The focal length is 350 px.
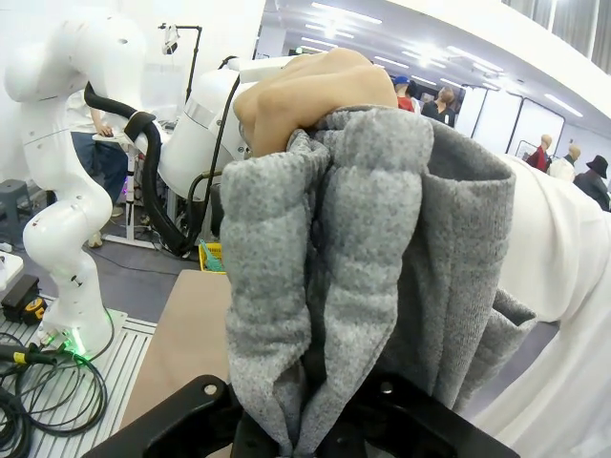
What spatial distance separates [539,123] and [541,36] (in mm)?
1511

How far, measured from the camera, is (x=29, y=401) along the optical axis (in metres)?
0.530

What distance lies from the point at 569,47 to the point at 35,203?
6316mm

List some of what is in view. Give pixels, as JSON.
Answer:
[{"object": "fist", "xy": [305, 91]}, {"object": "bunched cloth", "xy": [363, 248]}]

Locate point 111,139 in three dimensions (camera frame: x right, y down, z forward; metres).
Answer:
(-1.408, -0.718, 2.155)

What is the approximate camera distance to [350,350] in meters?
0.077

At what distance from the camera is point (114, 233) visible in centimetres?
255.8

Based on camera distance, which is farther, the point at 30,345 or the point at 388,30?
the point at 388,30

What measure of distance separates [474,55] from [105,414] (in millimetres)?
5977

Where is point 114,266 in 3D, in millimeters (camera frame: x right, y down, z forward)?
(-1378, 197, 2219)

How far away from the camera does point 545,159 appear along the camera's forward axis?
11.244 ft

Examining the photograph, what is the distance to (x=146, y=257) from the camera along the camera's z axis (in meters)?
2.427

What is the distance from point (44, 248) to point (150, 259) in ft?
6.643

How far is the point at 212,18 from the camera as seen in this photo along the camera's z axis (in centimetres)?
332.2

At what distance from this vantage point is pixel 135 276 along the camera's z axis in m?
2.194

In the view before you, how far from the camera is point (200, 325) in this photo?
29.29 inches

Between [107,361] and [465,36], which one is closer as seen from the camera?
[107,361]

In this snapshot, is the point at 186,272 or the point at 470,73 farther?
the point at 470,73
